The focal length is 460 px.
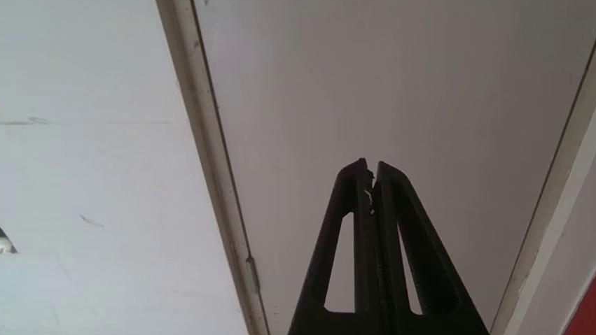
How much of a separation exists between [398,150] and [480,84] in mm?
213

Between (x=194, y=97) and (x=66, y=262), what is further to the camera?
(x=66, y=262)

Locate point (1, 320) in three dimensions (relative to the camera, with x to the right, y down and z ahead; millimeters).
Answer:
(-976, 510, 1539)

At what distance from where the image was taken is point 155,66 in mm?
888

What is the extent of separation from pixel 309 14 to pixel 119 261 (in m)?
0.851

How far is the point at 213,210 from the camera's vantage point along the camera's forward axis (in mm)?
1077

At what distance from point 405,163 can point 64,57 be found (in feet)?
2.304

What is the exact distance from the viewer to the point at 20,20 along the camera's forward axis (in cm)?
88.1

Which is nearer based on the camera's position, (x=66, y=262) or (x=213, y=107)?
(x=213, y=107)

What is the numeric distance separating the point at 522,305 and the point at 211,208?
937mm

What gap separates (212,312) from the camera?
53.20 inches

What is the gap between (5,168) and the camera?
1.112m

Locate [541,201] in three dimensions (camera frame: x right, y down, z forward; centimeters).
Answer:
(58.3, 8.0, 103.7)

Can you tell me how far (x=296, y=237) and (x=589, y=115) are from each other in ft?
2.365

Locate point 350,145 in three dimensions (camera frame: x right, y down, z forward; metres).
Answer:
(0.115, -0.047, 0.974)

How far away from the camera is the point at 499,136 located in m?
0.925

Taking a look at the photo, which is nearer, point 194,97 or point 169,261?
point 194,97

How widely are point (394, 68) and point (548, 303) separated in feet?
2.851

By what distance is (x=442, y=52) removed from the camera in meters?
0.825

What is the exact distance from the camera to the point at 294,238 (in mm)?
1179

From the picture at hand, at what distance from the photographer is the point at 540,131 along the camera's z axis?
35.78 inches
